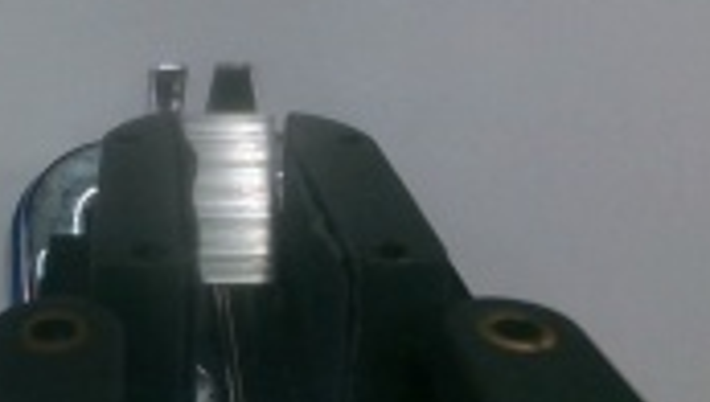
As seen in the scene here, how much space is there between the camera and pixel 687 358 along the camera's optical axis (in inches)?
6.45

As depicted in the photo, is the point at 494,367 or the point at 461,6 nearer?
the point at 494,367

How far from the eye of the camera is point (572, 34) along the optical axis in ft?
0.639

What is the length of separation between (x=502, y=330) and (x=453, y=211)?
0.296 feet

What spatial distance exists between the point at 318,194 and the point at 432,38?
4.05 inches

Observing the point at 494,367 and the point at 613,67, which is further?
the point at 613,67

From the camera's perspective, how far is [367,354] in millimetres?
81

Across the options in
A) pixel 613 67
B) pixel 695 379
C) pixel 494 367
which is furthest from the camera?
pixel 613 67

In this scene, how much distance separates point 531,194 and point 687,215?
1.10 inches

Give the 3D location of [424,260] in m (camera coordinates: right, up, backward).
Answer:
(0.006, -0.005, -0.081)

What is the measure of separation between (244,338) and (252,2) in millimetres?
105

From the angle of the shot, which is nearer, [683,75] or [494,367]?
[494,367]

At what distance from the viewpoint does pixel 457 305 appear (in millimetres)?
80

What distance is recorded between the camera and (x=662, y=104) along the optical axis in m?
0.190

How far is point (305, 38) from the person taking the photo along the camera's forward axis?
0.180 meters

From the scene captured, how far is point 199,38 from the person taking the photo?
174 millimetres

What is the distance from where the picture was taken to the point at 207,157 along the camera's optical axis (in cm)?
10.1

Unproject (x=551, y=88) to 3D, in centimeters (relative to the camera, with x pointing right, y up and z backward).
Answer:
(3.7, 2.3, -18.7)

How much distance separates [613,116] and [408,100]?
1.56 inches

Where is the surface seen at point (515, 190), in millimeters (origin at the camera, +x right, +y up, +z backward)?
(28, 2, -173)

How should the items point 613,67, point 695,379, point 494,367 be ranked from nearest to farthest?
point 494,367 < point 695,379 < point 613,67

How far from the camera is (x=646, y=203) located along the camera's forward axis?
178 mm

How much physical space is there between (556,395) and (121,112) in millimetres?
112
